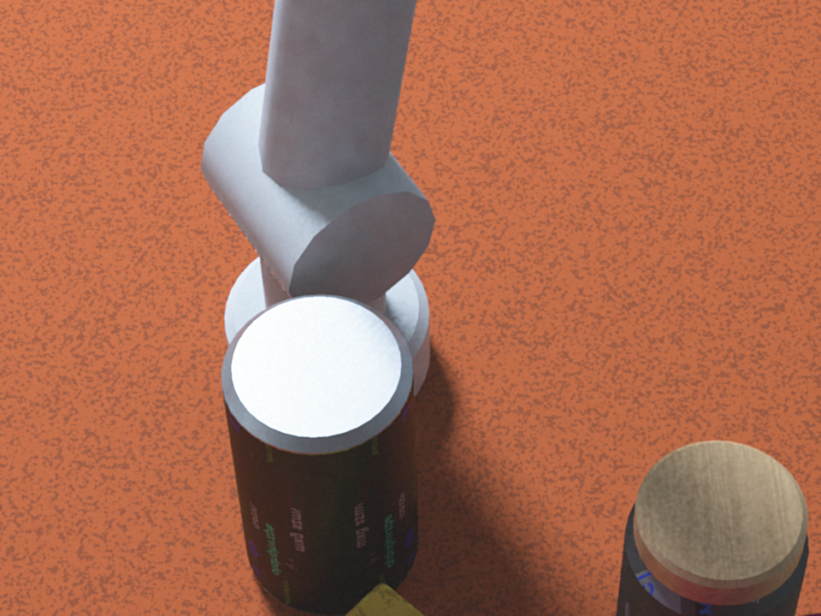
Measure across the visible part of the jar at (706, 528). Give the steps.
Real size ≈ 6.0 cm
Endpoints: (625, 528), (806, 528)
Size in pixels = 806 - 625 = 181 px
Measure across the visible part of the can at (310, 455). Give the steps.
Real size ≈ 6.4 cm
Endpoints: (232, 458), (414, 452)
Size in pixels = √((414 - 232)² + (458 - 452)²) = 182 px
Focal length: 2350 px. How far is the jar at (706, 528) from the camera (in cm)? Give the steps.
Depth = focal length × real size / size in pixels = 2350 × 6.0 / 181 = 77.9 cm
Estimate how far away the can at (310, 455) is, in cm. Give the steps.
Depth = focal length × real size / size in pixels = 2350 × 6.4 / 182 = 82.6 cm
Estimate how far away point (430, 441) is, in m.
0.93
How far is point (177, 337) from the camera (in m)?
0.96
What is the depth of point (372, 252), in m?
0.85
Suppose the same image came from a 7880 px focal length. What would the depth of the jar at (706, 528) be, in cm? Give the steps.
Depth = focal length × real size / size in pixels = 7880 × 6.0 / 181 = 261.2 cm
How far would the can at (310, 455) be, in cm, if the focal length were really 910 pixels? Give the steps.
Depth = focal length × real size / size in pixels = 910 × 6.4 / 182 = 32.0 cm
